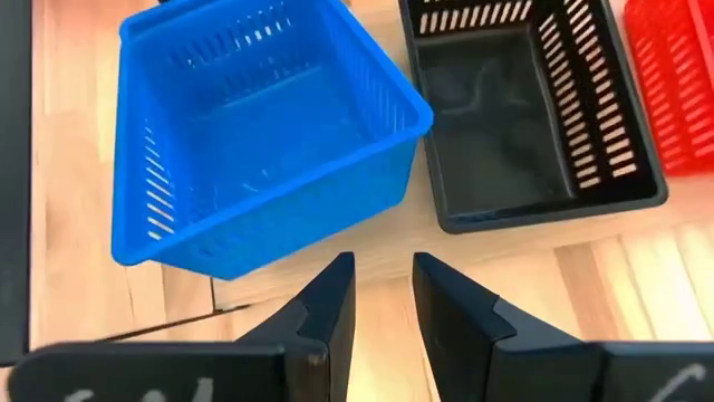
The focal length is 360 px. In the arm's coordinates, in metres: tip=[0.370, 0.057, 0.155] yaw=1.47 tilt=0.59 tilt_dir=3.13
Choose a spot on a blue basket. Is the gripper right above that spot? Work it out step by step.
Blue basket: at (262, 134)
Going straight down, the gripper lands at: (384, 277)
Gap right in the picture ≈ -0.082 m
Gap up in the picture ≈ 0.097 m
Picture right, in the arm's axes = (cos(yaw), sin(yaw)) = (cos(1.47), sin(1.47)) = (0.101, 0.995)
Picture up, in the arm's axes = (-sin(yaw), cos(yaw)) = (-0.995, 0.101)
Move = gap right × picture right + gap up × picture up = -0.082 × (0.101, 0.995) + 0.097 × (-0.995, 0.101) = (-0.105, -0.072) m
Goal = tip + move = (0.370, 0.057) + (-0.105, -0.072) = (0.265, -0.015) m
Distance to move = √((-0.105)² + (-0.072)²) = 0.127 m
Lined up (within 0.02 m)? 0.127 ≥ 0.02, so no
